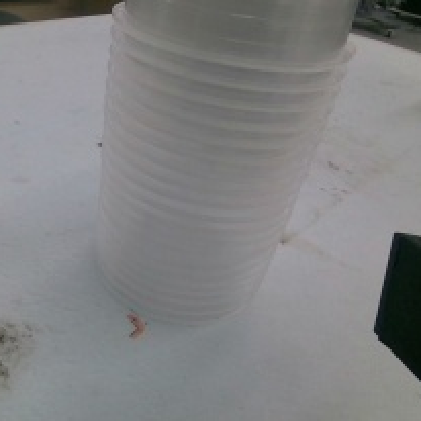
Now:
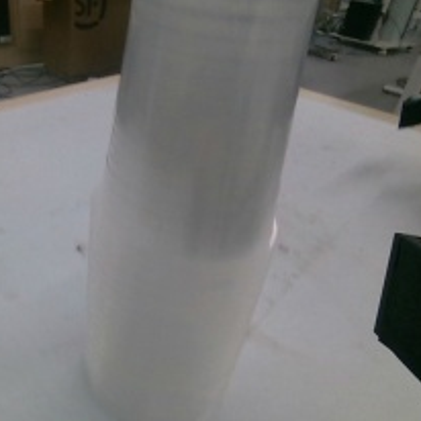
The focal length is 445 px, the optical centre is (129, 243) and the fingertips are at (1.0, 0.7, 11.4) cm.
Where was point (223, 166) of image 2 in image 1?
out of view
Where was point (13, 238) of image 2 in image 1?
[28, 130]
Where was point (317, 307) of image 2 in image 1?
[371, 223]
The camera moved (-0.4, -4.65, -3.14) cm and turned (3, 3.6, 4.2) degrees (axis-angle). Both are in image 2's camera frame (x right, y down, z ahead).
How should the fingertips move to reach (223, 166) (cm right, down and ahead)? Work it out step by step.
Match in image 1: out of view, so can't triangulate
Depth by eye ≈ 13.1 cm
Right of the camera = (x − centre x) × depth ÷ focal length = (223 − 129) × 13.1 ÷ 445 = 2.8 cm
Down from the camera = (y − centre y) × depth ÷ focal length = (166 − 243) × 13.1 ÷ 445 = -2.3 cm
Offset = (right, down, depth) − fingertips = (2.8, -2.3, 13.1) − (1.0, 0.7, 11.4) = (1.8, -3.0, 1.7) cm
Between the fingers? no
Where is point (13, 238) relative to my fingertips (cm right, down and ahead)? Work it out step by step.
Match in image 1: (28, 130)
Lens distortion: small
Corrected for the turn = (28, 130) rotated by (-3, -3.6, -4.2) degrees = (-8, 162)
Parallax in y = 162 − 238 = -76 px
Pixels from centre = 162 − 243 = -81 px
Depth = (focal length × move down − pixels from centre × move ahead) ÷ parallax = (445 × (-4.65) − (-81) × (-3.14)) ÷ (-76) = (-2069.25 − 254.34) ÷ (-76) = -2323.59 ÷ (-76) = 30.6 cm
Right of the camera = (x − centre x) × depth ÷ focal length = (13 − 129) × 30.6 ÷ 445 = -8.0 cm
Down from the camera = (y − centre y) × depth ÷ focal length = (238 − 243) × 30.6 ÷ 445 = -0.3 cm
Offset = (right, down, depth) − fingertips = (-8.0, -0.3, 30.6) − (1.0, 0.7, 11.4) = (-9.0, -1.0, 19.2) cm
Between the fingers? no
